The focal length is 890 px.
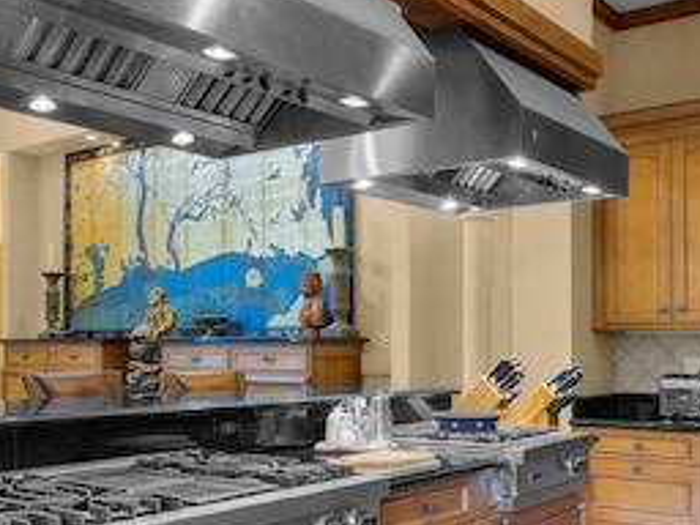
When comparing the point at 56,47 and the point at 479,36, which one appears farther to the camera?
the point at 479,36

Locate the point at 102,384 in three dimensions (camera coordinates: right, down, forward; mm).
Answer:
(-977, 482, 3415)

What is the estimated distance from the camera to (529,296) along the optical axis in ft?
15.4

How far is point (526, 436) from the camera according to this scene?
3.28 meters

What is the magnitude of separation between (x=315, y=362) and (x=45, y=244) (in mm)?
3906

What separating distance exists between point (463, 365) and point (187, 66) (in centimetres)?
327

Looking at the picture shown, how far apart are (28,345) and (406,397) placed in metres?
4.65

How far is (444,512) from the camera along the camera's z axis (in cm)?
255

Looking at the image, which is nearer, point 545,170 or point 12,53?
point 12,53

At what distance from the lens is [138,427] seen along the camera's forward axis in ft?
8.06

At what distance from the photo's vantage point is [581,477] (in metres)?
3.34

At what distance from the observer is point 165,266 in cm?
685

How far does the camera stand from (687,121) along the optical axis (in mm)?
4777

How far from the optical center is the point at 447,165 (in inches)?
116

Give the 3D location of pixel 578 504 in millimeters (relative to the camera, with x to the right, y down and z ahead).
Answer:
(861, 927, 3401)

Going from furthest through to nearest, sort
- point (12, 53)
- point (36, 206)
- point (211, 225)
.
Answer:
point (36, 206) > point (211, 225) > point (12, 53)

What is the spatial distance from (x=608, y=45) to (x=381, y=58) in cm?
359

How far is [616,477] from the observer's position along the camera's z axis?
174 inches

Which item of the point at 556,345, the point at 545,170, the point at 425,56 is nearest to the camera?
the point at 425,56

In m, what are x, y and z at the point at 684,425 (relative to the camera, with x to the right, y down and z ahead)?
(1.59, 0.79, 4.35)

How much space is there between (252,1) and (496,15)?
1446 millimetres

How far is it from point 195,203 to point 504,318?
2.68 meters

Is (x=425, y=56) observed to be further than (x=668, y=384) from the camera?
No
